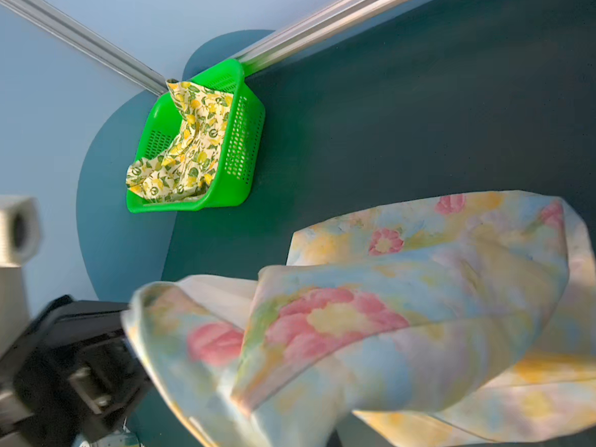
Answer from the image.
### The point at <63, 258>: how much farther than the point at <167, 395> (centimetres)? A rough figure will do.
The gap is 60 centimetres.

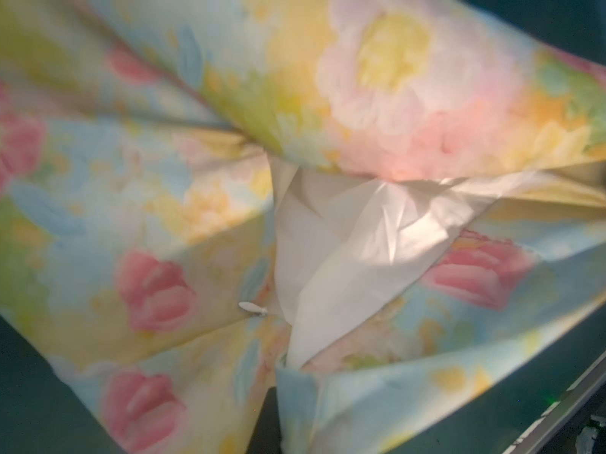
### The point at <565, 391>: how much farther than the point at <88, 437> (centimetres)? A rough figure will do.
The gap is 15 centimetres.

